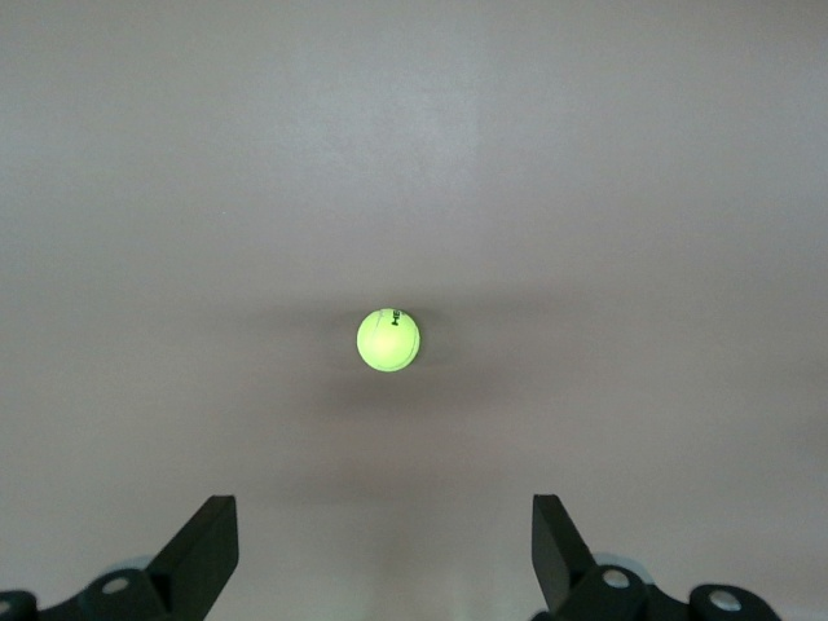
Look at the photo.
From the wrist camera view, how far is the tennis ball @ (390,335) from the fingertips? Looks like 0.33 m.
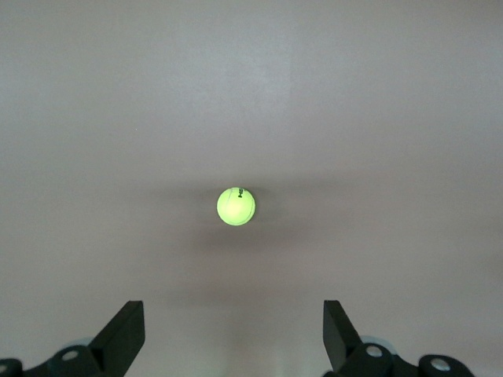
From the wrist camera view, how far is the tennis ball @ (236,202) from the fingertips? Looks like 0.33 m.
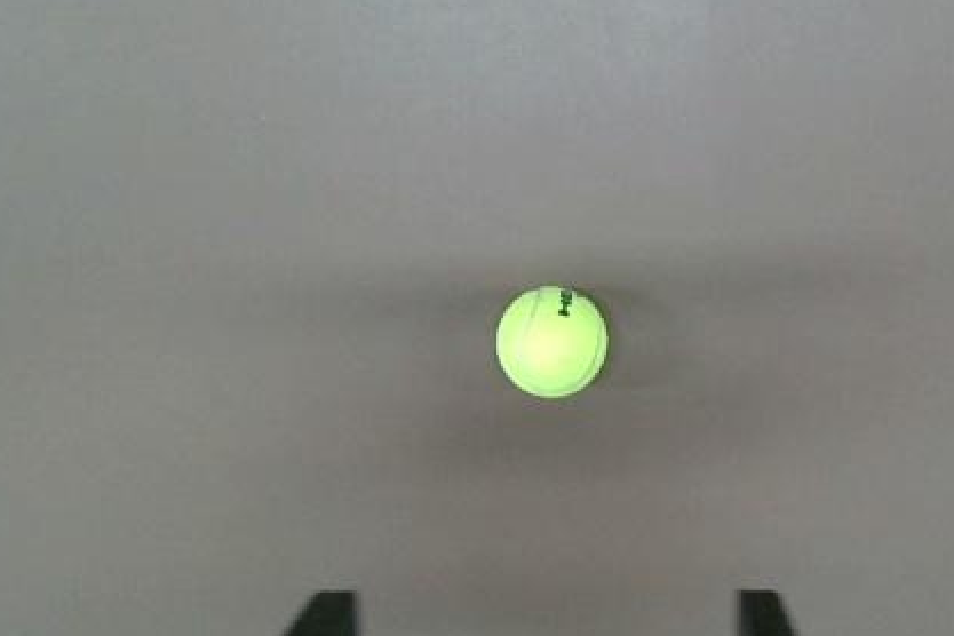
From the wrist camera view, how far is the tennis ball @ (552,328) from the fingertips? Looks like 0.34 m.
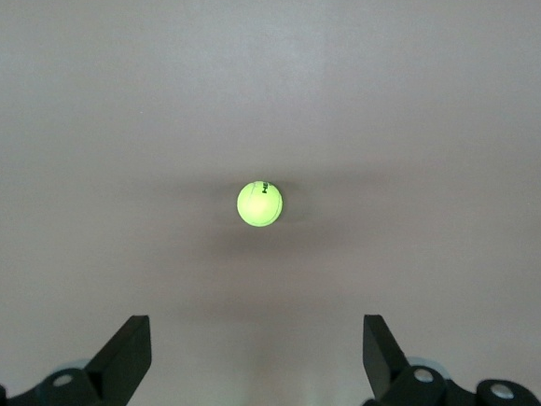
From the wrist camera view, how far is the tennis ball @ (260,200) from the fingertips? Looks like 0.33 m.
